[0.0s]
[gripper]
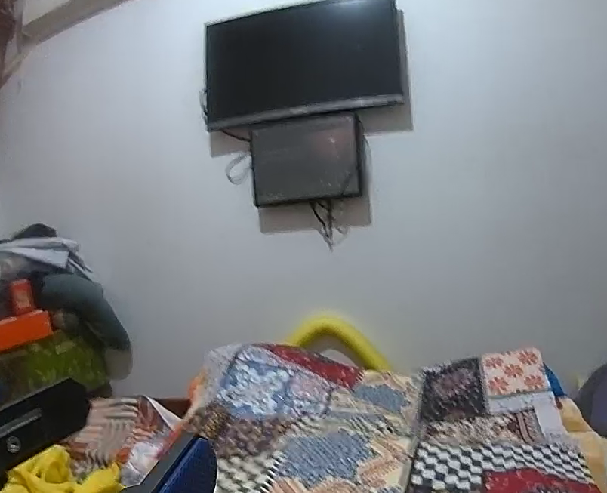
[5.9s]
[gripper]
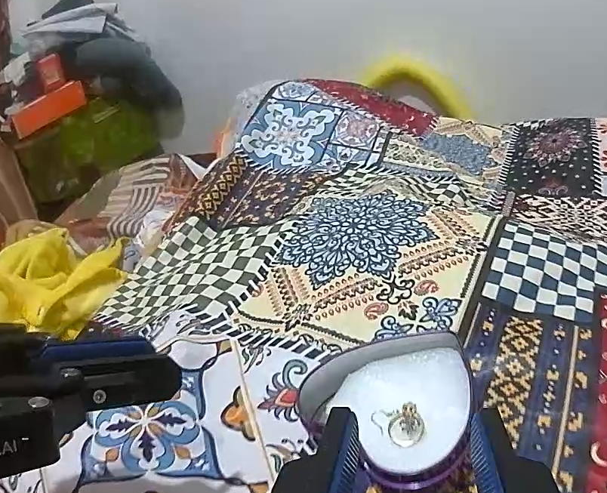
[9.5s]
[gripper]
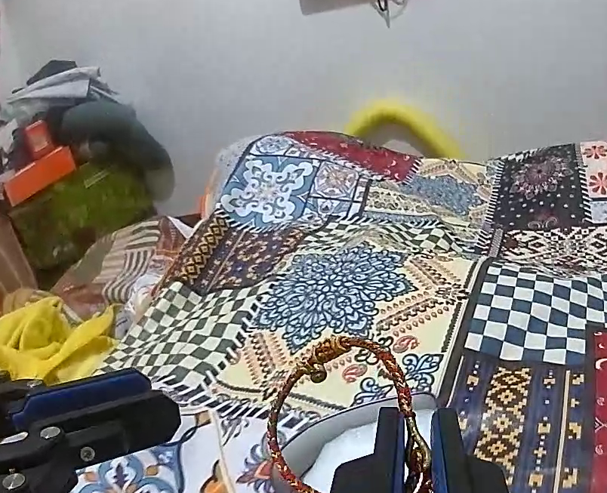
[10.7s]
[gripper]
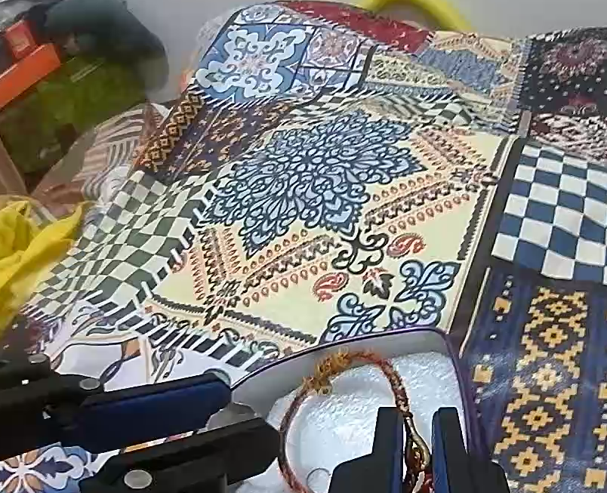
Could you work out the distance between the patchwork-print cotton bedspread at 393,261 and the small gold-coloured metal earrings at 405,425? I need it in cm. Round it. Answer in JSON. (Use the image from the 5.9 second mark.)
{"result_cm": 15}
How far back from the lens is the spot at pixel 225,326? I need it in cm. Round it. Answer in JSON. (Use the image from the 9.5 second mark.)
{"result_cm": 39}
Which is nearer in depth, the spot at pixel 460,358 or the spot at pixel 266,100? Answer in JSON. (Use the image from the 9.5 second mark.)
{"result": "spot at pixel 460,358"}
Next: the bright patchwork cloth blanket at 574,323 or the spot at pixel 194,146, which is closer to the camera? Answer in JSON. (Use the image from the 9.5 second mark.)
{"result": "bright patchwork cloth blanket at 574,323"}
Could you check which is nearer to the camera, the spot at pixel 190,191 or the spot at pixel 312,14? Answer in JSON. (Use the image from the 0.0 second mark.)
{"result": "spot at pixel 312,14"}
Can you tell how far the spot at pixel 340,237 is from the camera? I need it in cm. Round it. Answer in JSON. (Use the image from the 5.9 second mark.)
{"result_cm": 40}
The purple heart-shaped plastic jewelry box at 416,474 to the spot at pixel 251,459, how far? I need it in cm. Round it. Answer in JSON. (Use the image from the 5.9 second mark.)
{"result_cm": 11}
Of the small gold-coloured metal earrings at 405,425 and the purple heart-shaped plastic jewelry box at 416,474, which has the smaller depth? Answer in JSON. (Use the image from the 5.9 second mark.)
{"result": "purple heart-shaped plastic jewelry box"}
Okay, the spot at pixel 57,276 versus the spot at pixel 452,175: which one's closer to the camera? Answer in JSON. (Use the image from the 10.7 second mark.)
{"result": "spot at pixel 452,175"}
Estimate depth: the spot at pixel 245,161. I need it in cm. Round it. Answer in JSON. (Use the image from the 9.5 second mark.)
{"result_cm": 72}
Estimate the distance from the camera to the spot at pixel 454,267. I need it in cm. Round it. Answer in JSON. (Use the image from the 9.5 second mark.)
{"result_cm": 37}
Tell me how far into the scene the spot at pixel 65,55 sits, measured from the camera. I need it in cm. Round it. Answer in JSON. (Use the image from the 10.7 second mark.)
{"result_cm": 136}
